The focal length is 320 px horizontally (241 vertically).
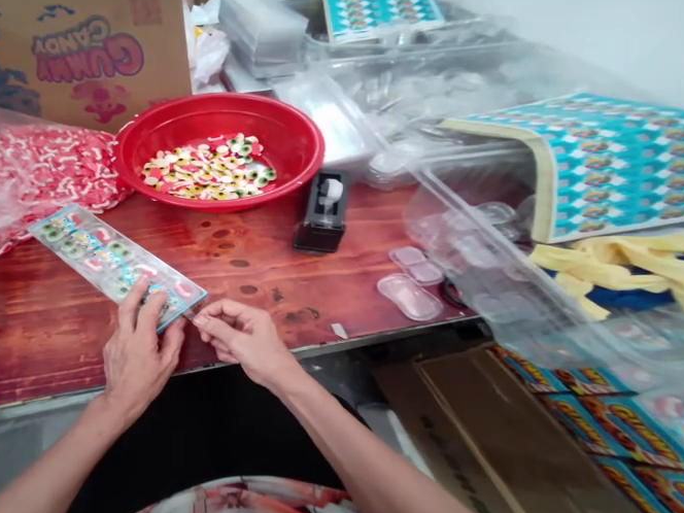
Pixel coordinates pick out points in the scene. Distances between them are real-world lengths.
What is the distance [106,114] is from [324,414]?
0.683 m

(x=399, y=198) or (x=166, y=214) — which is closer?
(x=166, y=214)

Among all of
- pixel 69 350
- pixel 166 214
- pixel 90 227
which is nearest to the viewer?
pixel 69 350

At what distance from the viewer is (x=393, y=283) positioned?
0.499 meters

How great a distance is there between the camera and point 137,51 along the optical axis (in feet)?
1.380

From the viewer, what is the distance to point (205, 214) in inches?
18.79

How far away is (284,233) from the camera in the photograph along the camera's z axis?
0.500m

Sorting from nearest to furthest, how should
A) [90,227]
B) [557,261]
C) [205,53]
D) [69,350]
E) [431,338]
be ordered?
[69,350] < [90,227] < [557,261] < [205,53] < [431,338]

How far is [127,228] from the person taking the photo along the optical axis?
0.429 m

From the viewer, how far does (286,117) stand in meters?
0.493

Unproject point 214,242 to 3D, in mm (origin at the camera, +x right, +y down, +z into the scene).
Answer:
(-179, -27, 452)

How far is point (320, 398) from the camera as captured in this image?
0.988 ft

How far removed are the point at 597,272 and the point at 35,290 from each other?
70.6 centimetres

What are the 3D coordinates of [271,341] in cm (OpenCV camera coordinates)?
(-6.5, 11.2, 31.9)

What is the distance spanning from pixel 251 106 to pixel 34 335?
1.739 ft

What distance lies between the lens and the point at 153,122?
42.6 centimetres

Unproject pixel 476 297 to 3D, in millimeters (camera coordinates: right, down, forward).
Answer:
(152, 67, 504)

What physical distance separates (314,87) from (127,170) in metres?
0.426

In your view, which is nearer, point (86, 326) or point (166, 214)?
point (86, 326)

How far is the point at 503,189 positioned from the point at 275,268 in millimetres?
361

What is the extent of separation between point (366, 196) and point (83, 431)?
0.564 m

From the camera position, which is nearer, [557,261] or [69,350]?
[69,350]

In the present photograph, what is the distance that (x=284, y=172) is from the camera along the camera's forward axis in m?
0.536
